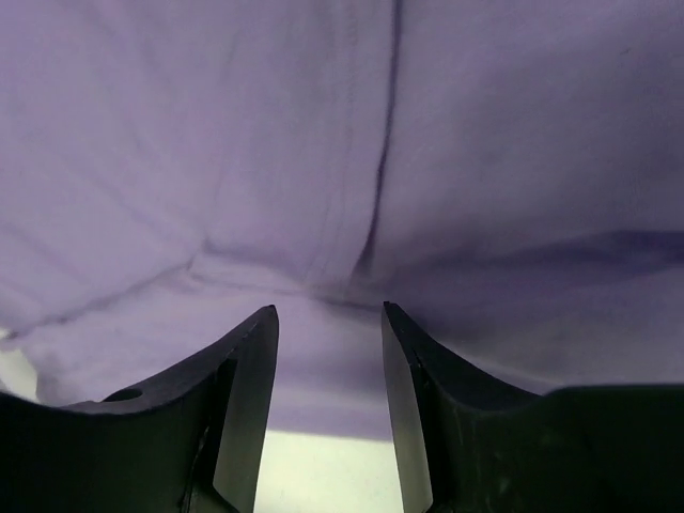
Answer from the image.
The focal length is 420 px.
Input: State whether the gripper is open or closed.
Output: The gripper is open, with a gap between its two fingers.
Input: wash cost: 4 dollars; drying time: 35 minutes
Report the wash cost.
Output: 4 dollars
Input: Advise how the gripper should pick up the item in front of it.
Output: Pinch a raised fold gently and lift slowly so that it doesn't snag or stretch.
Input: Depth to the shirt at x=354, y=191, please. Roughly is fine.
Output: 14 centimeters
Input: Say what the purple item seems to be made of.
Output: It seems to be made of soft woven or knitted fabric.
